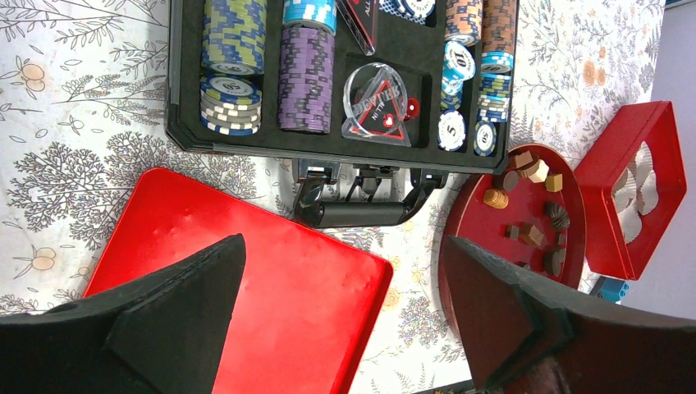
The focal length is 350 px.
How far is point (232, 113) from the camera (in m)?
0.223
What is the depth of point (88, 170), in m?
0.236
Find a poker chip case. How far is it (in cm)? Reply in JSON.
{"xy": [412, 43], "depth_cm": 30.4}
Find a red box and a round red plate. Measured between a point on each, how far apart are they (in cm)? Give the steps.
Red box: pixel (643, 122), depth ~ 56.5 cm
Round red plate: pixel (477, 222), depth ~ 44.2 cm
Offset across the image ~ 35.1 cm
Depth offset = 56.5 - 44.2 = 12.3 cm
Straight-line distance = sqrt(offset across the image**2 + depth offset**2) = sqrt(35.1**2 + 12.3**2) = 37.2 cm
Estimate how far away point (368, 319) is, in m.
0.366
